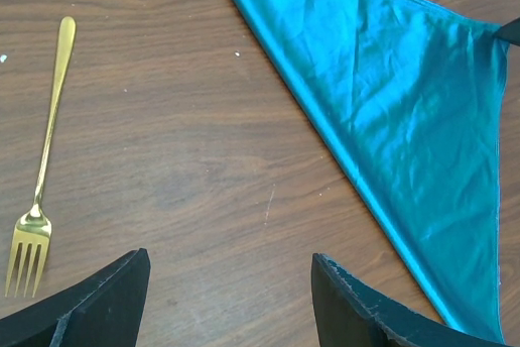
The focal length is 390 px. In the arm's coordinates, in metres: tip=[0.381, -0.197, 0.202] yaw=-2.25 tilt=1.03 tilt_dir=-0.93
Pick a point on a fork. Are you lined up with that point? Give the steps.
Fork: at (34, 224)
Going straight down, the gripper lands at: (148, 254)
Error right in the image ≈ -0.083 m
Error up in the image ≈ 0.022 m
Image right, in the arm's axes = (cos(yaw), sin(yaw)) = (cos(-2.25), sin(-2.25)) = (-0.628, -0.778)
Image up, in the arm's axes = (-sin(yaw), cos(yaw)) = (0.778, -0.628)
Move = error right × image right + error up × image up = -0.083 × (-0.628, -0.778) + 0.022 × (0.778, -0.628) = (0.069, 0.051) m
Goal = tip + move = (0.381, -0.197) + (0.069, 0.051) = (0.450, -0.146) m
Distance to move = √(0.069² + 0.051²) = 0.086 m
Lined up (within 0.02 m)? 0.086 ≥ 0.02, so no
